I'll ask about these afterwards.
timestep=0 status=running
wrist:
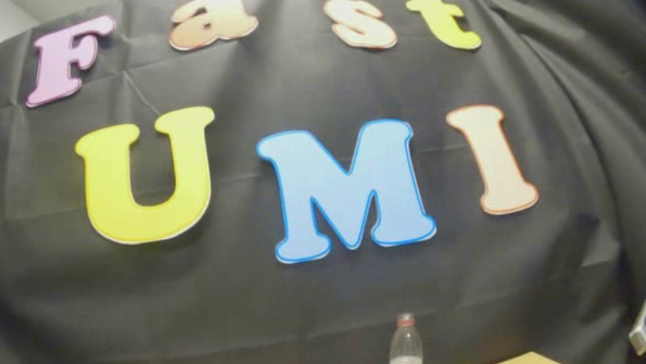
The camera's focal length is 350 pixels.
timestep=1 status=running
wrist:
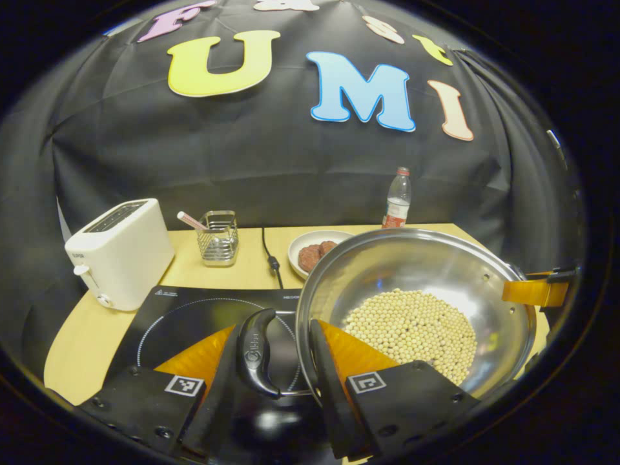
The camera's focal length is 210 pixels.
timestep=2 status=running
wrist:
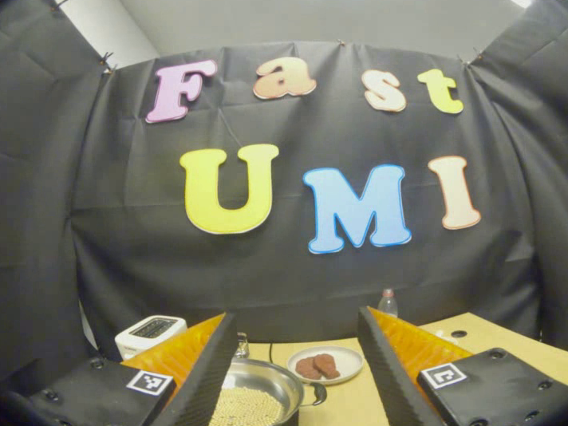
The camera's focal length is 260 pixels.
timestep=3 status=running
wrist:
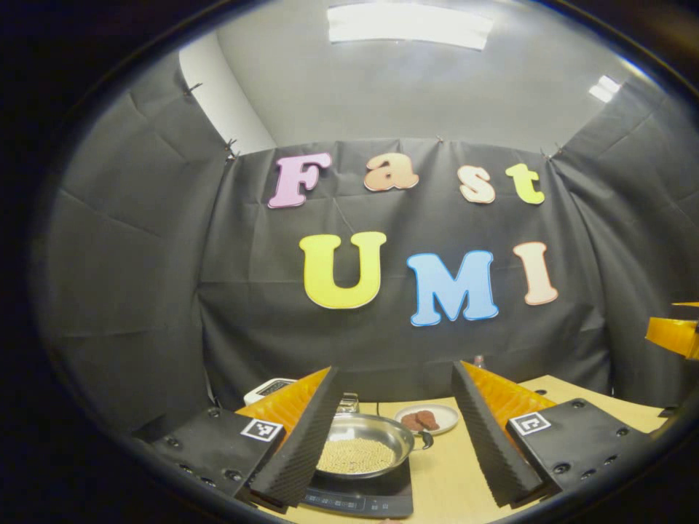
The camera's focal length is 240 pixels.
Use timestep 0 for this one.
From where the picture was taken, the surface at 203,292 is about 63 centimetres away.
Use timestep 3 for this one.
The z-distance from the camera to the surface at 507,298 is 75 centimetres.
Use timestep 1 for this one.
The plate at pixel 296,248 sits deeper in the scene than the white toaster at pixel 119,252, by 26 centimetres.
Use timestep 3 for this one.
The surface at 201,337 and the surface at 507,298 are 133 centimetres apart.
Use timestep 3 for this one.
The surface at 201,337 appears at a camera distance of 85 centimetres.
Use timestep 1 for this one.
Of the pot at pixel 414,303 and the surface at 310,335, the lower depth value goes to the surface at 310,335.
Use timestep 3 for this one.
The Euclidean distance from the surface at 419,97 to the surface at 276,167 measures 172 centimetres.
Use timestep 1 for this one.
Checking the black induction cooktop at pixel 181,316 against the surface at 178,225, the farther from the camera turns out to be the surface at 178,225.
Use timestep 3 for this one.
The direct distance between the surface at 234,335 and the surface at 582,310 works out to 156 centimetres.
